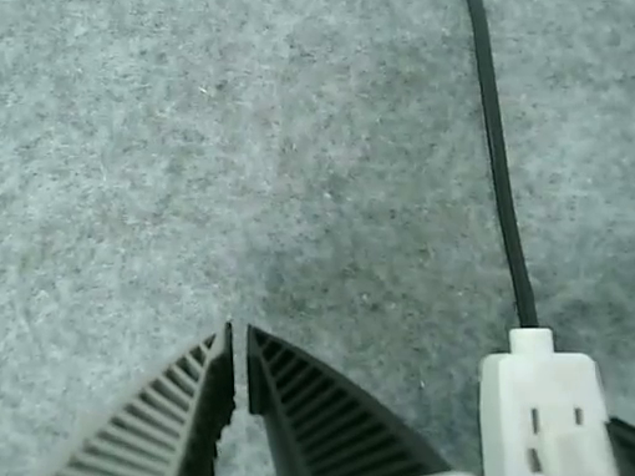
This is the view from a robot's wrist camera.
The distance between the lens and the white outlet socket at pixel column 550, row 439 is 14.4cm.
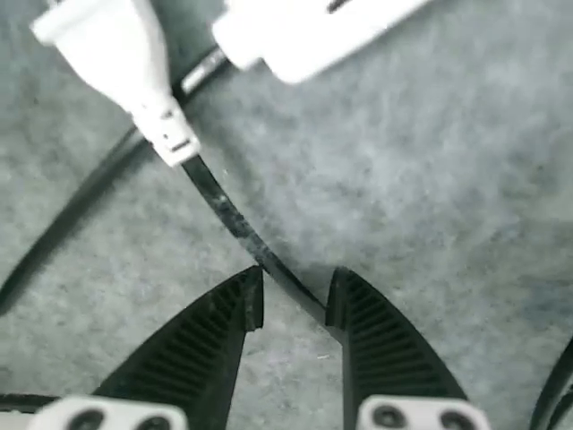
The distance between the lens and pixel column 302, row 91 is 10.7cm.
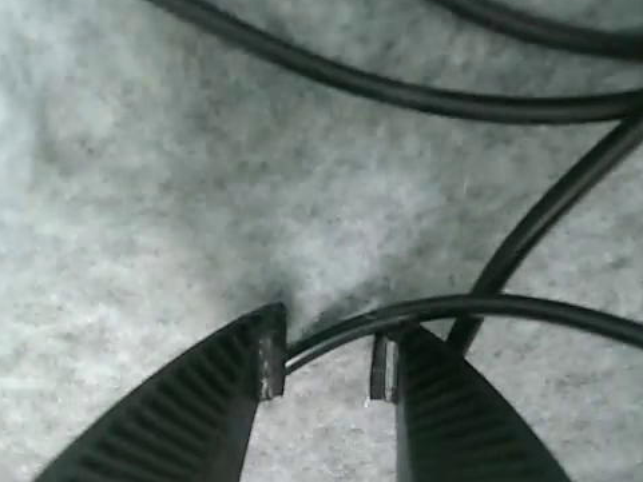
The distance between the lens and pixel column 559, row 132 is 9.8cm.
